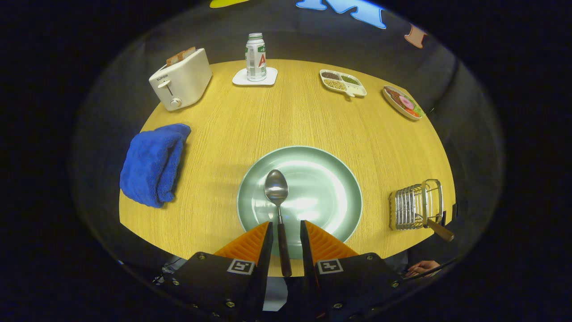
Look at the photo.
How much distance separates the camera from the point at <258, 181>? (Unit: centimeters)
22.6 centimeters
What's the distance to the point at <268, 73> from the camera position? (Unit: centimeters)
37.2 centimeters
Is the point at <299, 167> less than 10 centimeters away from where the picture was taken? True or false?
false
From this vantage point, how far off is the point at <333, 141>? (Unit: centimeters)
29.6 centimeters
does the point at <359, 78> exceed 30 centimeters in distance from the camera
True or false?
true
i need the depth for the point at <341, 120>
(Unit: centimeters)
32.7 centimeters
